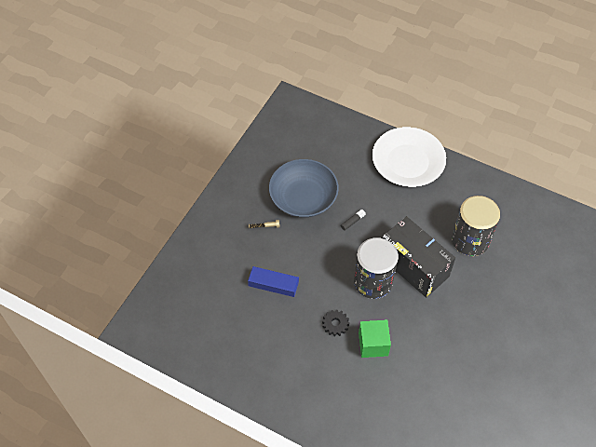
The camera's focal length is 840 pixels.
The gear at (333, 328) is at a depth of 1.56 m.
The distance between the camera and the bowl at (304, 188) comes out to 1.73 m.
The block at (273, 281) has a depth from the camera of 1.59 m.
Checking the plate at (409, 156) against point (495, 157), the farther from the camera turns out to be point (495, 157).
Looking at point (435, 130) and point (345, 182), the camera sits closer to point (345, 182).
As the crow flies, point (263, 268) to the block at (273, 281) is 0.03 m.
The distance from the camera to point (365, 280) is 1.54 m.
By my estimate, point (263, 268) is 1.61 m from the camera.
